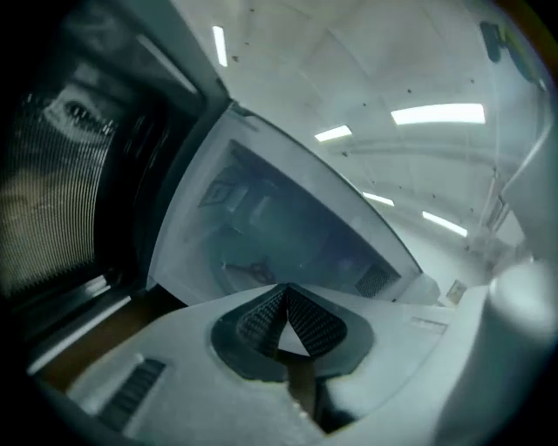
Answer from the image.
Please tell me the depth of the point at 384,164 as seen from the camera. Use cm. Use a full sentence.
In this image, the depth of the point at 384,164 is roughly 297.1 centimetres.
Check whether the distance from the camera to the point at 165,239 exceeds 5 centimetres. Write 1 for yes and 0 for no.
1
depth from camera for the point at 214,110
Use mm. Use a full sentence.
Along the camera's viewing axis, the point at 214,110 is 81 millimetres out.
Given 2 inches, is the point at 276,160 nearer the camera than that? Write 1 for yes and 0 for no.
0
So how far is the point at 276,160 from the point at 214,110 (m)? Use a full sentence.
The distance separating the point at 276,160 and the point at 214,110 is roughly 0.068 metres.
